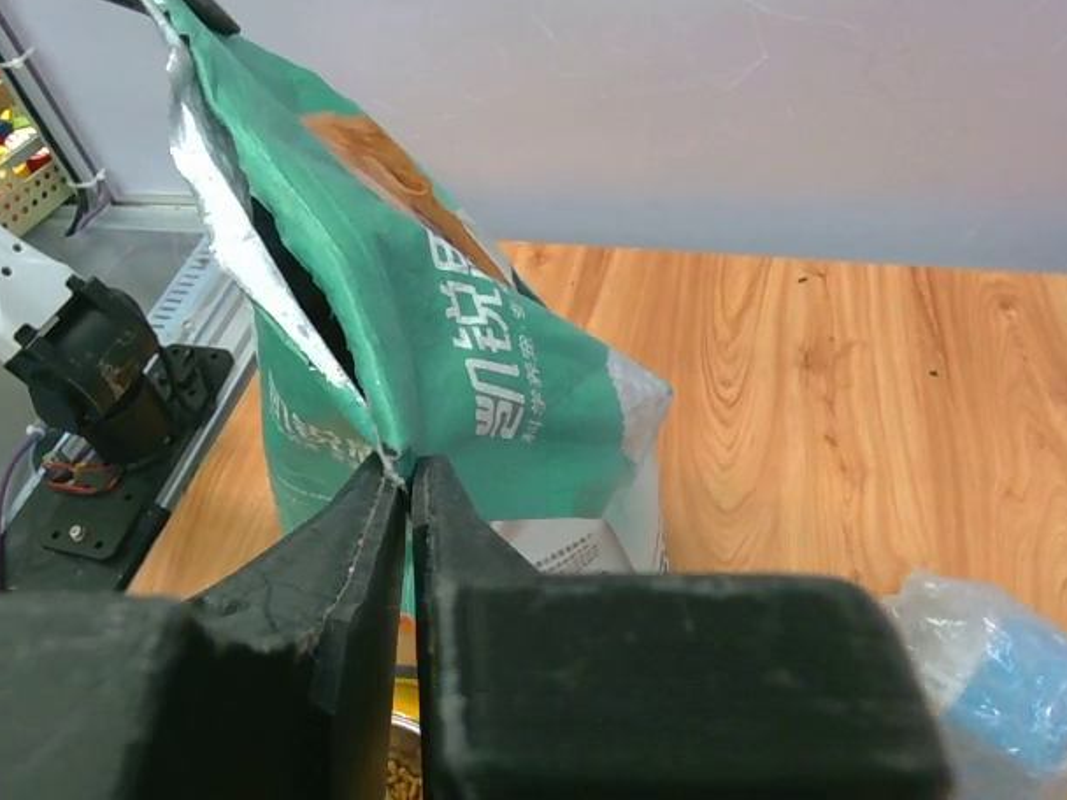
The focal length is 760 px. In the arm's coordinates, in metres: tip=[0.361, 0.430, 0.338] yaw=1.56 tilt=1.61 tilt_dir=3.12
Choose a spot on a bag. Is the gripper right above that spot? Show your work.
Bag: pixel (418, 360)
Spot straight below the gripper: (409, 465)
Error right in the picture ≈ 0.003 m
Error up in the picture ≈ 0.015 m
Picture right, in the arm's axes = (cos(yaw), sin(yaw)) = (cos(1.56), sin(1.56)) = (0.011, 1.000)
Picture up, in the arm's axes = (-sin(yaw), cos(yaw)) = (-1.000, 0.011)
Move = error right × picture right + error up × picture up = 0.003 × (0.011, 1.000) + 0.015 × (-1.000, 0.011) = (-0.015, 0.003) m
Goal = tip + move = (0.361, 0.430) + (-0.015, 0.003) = (0.346, 0.433) m
Distance to move = √((-0.015)² + 0.003²) = 0.015 m
Lined up (within 0.02 m)? 0.015 < 0.02, so yes
